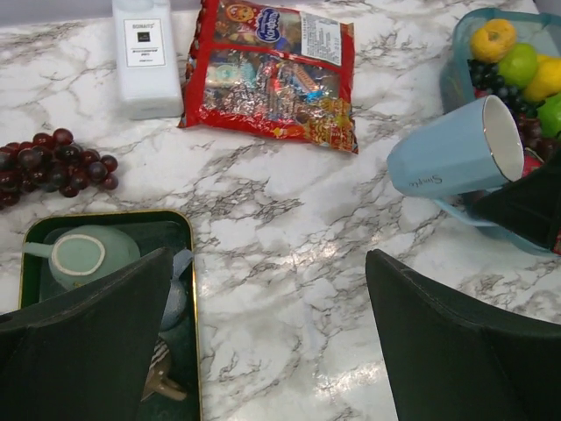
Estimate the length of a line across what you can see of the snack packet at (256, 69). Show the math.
Physical size ≈ 22.6 cm
Endpoints: (189, 60), (352, 84)
Apparent size = √((352 − 189)² + (84 − 60)²) = 165 px
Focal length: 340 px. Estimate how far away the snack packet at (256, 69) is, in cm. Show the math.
Depth = focal length × physical size / apparent size = 340 × 22.6 / 165 = 46.6 cm
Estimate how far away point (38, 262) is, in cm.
38.6
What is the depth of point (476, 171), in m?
0.304
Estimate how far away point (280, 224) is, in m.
0.453
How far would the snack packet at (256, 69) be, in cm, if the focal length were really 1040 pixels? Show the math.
Depth = focal length × physical size / apparent size = 1040 × 22.6 / 165 = 142.4 cm
